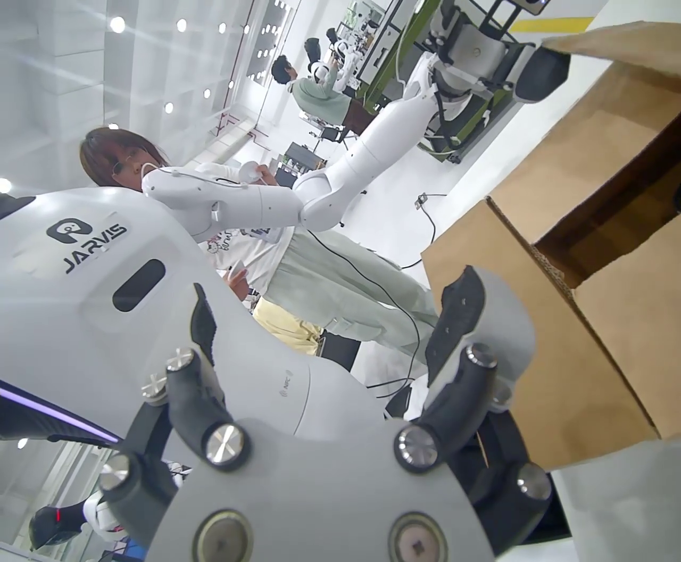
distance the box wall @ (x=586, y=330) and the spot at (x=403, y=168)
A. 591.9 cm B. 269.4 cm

B.

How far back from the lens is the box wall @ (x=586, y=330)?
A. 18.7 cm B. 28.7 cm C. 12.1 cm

A.

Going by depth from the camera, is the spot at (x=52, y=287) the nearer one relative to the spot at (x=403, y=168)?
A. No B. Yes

B.

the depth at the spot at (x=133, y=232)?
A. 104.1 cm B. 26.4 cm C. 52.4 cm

B.

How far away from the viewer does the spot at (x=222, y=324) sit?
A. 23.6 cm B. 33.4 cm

B.

